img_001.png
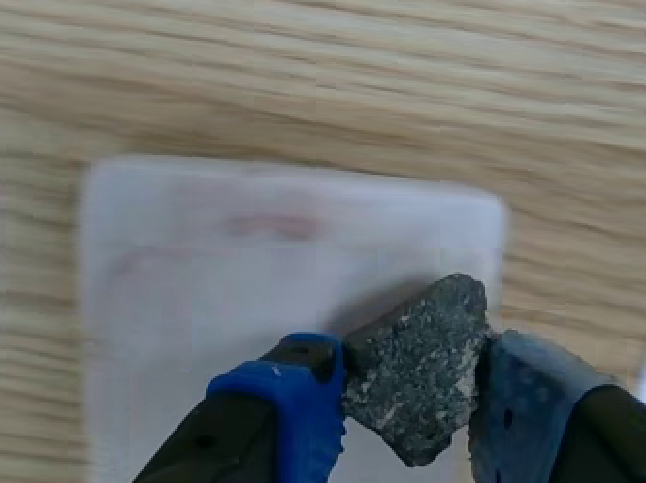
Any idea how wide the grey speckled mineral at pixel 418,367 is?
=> 0.9 inches
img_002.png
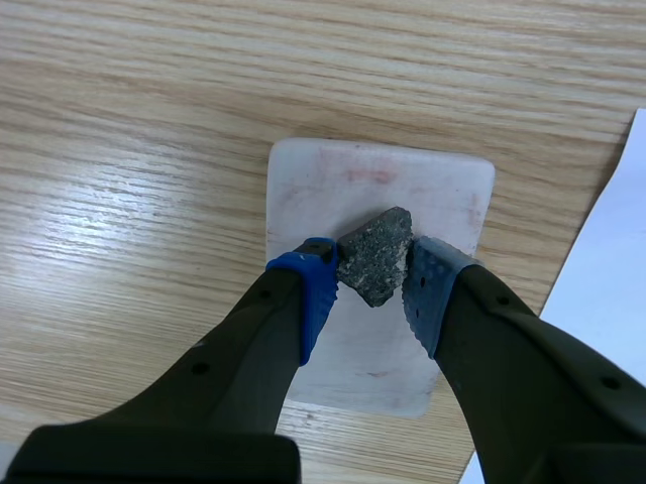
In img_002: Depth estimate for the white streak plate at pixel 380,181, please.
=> 4.5 inches
